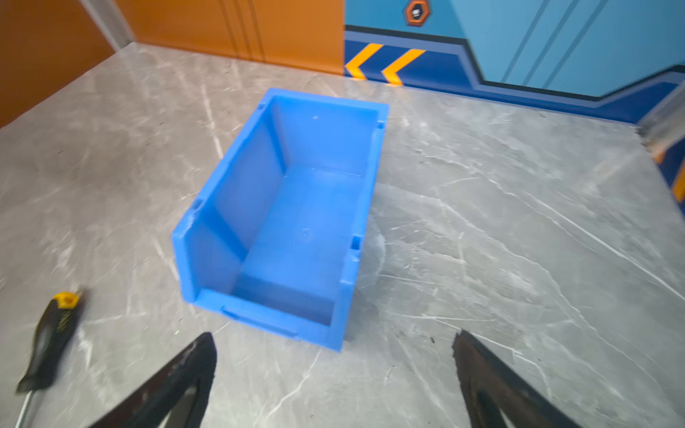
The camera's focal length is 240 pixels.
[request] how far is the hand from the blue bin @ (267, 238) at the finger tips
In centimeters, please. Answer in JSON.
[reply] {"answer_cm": 23.4}
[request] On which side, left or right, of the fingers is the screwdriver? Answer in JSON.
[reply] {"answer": "left"}
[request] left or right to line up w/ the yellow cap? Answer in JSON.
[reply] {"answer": "left"}
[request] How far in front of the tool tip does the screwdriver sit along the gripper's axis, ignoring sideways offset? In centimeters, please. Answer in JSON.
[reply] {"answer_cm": 11.0}
